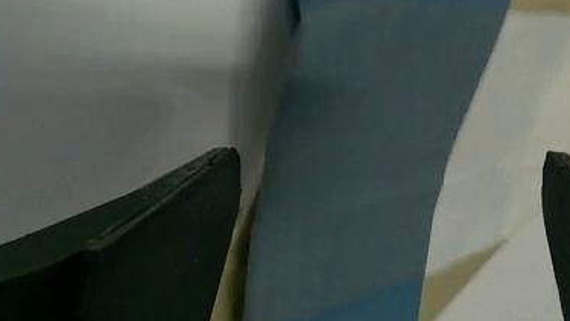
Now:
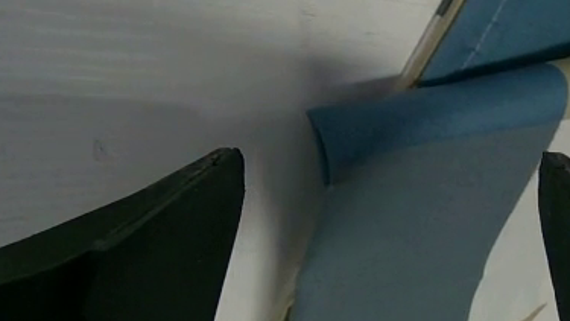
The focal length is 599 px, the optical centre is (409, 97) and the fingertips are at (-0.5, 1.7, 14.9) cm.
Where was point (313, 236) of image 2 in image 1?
[280, 106]
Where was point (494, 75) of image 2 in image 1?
out of view
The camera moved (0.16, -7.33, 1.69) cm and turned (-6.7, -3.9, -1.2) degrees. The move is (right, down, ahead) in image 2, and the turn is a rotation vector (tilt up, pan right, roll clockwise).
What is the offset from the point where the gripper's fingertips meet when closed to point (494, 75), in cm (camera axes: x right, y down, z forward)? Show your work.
Same point in image 1: out of view, so can't triangulate
Estimated depth ≈ 21.9 cm
Right of the camera = (x - centre x) × depth / focal length = (494 - 409) × 21.9 / 599 = 3.1 cm
Down from the camera = (y - centre y) × depth / focal length = (75 - 97) × 21.9 / 599 = -0.8 cm
From the fingertips = (right, down, depth) - fingertips = (3.1, -0.8, 21.9) - (-0.5, 1.7, 14.9) = (3.6, -2.5, 7.0) cm
Would the fingertips close on that exact spot? no
